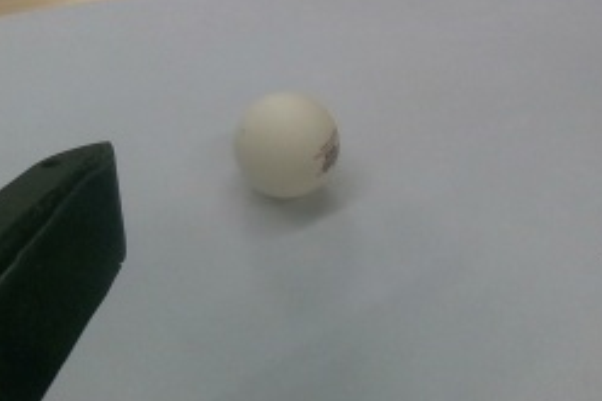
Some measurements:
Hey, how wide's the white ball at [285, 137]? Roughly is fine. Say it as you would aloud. Four centimetres
